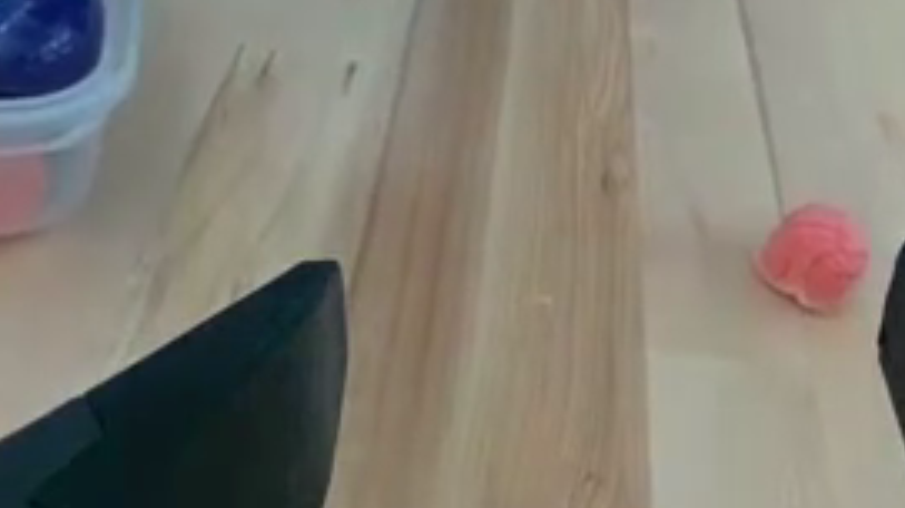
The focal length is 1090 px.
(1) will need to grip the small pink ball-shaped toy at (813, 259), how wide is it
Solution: Roughly 2.5 cm.
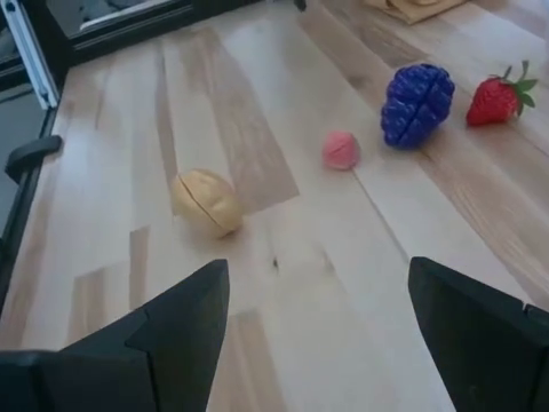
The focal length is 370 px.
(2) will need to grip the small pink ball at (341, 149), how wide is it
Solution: Roughly 2.9 cm.
